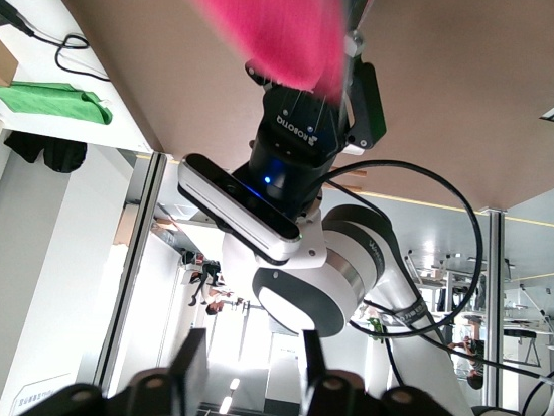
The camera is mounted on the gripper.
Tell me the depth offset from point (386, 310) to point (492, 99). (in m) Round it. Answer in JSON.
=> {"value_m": 0.21}
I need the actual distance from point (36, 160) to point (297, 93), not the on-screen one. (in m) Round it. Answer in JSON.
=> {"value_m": 2.70}
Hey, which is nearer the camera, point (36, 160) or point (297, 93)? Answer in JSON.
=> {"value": "point (297, 93)"}
